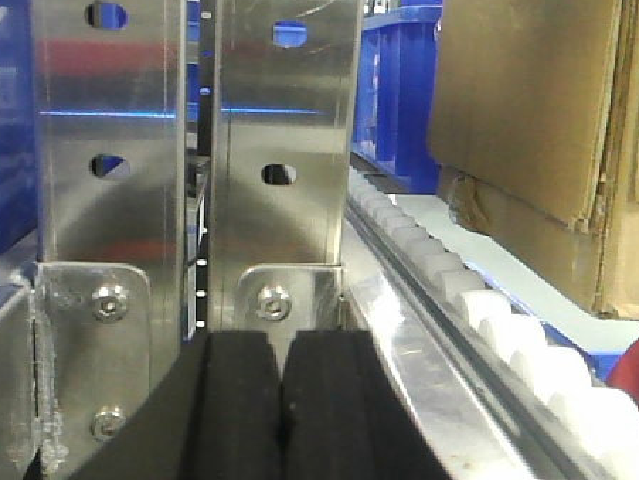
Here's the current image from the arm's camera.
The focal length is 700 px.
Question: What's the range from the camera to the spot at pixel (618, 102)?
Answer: 312mm.

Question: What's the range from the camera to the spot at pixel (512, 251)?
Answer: 438mm.

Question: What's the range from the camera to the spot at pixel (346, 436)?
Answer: 81mm.

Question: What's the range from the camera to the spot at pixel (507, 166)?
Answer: 431mm.

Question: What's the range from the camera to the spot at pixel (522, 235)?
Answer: 421mm.

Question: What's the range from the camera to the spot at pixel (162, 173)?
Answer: 227mm.

